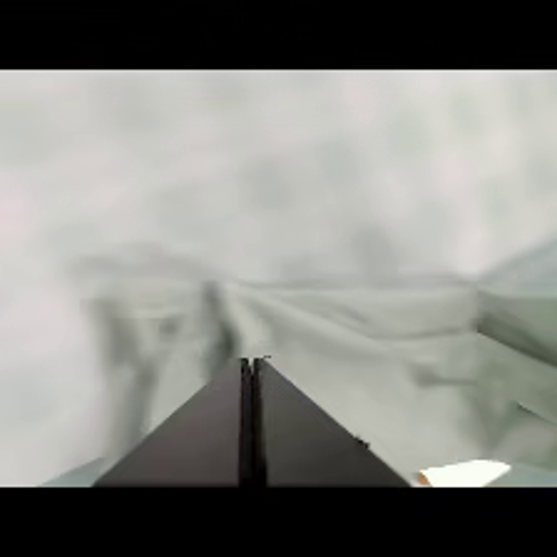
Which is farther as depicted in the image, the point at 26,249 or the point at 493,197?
the point at 493,197

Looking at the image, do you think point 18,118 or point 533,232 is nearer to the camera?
point 18,118

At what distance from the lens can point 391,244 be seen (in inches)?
20.56

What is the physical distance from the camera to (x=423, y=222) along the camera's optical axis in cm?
53.9

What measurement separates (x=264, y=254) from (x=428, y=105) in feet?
0.71

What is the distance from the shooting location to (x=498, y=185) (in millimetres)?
580

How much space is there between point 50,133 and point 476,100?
39.0 centimetres

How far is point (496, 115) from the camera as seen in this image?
1.896 feet

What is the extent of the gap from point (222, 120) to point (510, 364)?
369 millimetres

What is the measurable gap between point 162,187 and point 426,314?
0.27m

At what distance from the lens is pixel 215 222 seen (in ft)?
1.47

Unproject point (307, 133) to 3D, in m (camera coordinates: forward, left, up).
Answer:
(0.483, -0.038, 0.126)

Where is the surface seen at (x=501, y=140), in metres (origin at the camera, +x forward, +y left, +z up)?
(0.581, -0.235, 0.144)

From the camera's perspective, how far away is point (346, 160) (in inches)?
19.69

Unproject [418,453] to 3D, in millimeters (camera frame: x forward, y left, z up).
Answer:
(538, -143, -149)

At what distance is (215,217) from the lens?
0.45m

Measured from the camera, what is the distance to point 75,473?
40.8 cm

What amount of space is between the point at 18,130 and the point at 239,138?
15.8 centimetres

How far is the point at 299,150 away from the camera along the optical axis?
480mm

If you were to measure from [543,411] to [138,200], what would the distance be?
1.509ft
